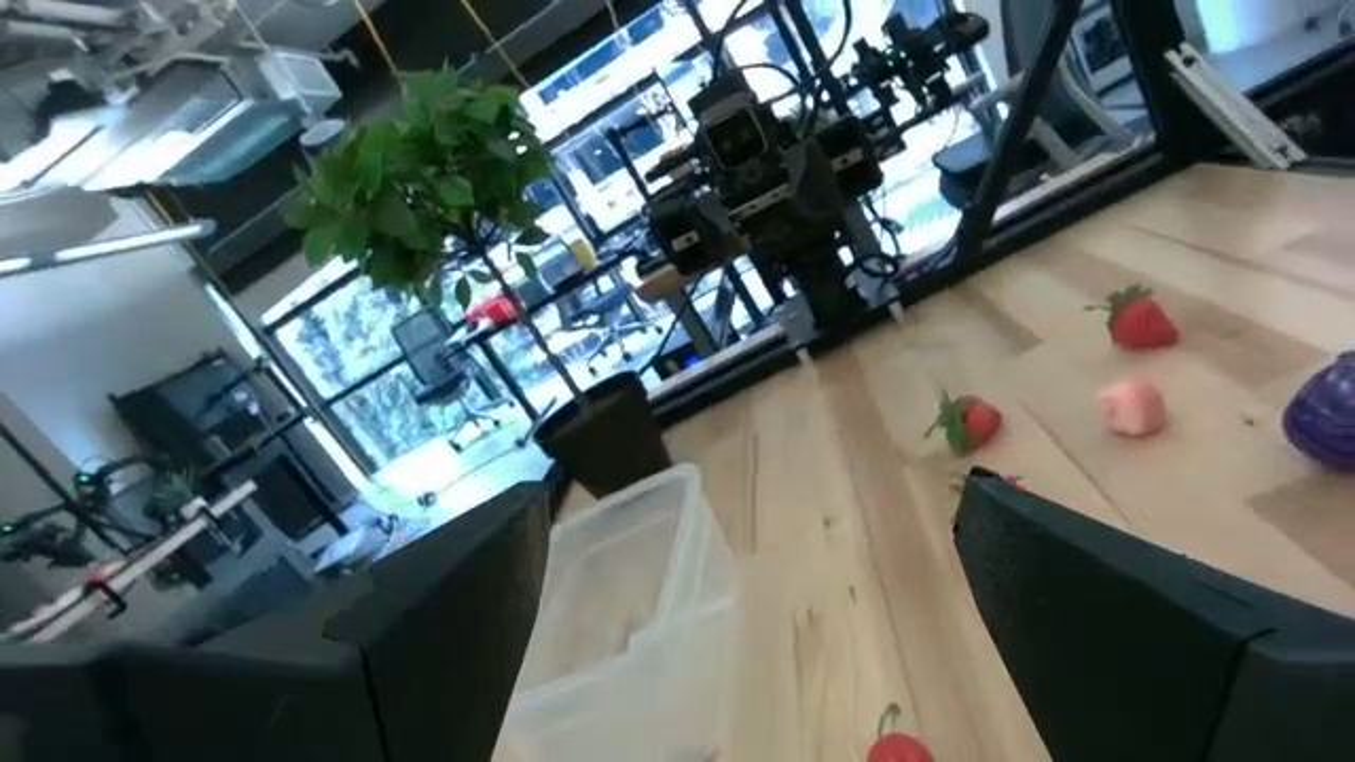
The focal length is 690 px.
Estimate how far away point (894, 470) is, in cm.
46.7
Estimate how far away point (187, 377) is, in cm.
382.9
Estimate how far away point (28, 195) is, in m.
3.56
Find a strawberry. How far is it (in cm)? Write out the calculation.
Location: (1140, 327)
Opposite edges: (1114, 293), (1153, 348)
Size in pixels = √((1153 - 1114)² + (348 - 293)²) = 67 px
Actual size ≈ 4.2 cm
Depth = focal length · actual size / size in pixels = 690 · 4.2 / 67 = 43.3 cm
